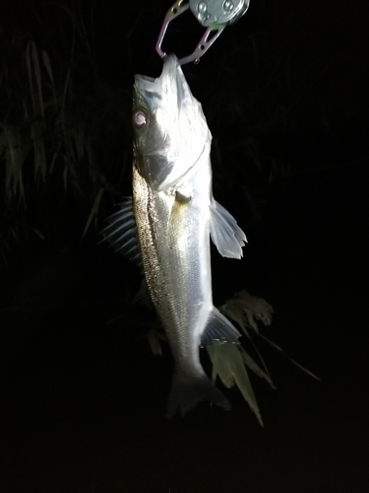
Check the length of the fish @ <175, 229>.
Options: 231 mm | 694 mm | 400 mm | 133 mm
400 mm
